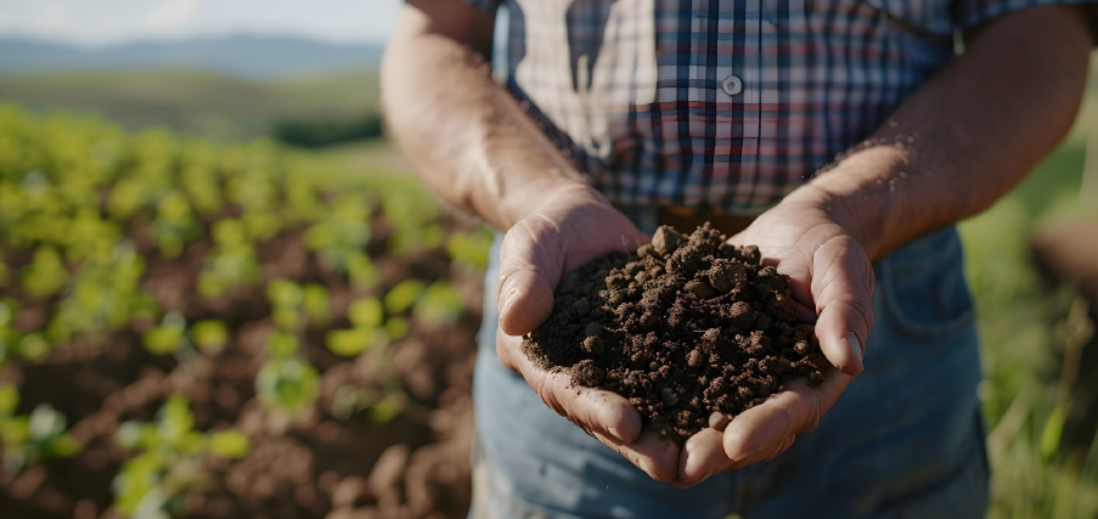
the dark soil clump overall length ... 16.0 centimeters
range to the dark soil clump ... 67.3 centimeters
